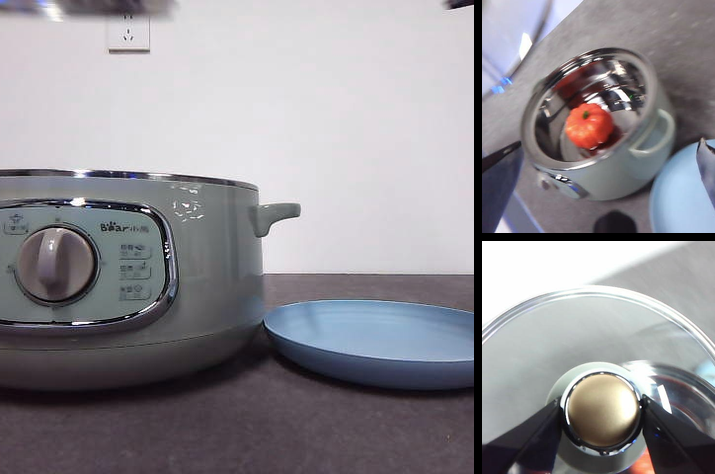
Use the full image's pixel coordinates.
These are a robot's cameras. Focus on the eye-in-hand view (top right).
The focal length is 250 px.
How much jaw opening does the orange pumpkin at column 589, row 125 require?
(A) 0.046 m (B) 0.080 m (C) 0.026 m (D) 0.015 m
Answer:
B
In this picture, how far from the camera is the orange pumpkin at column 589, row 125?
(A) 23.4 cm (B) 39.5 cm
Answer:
B
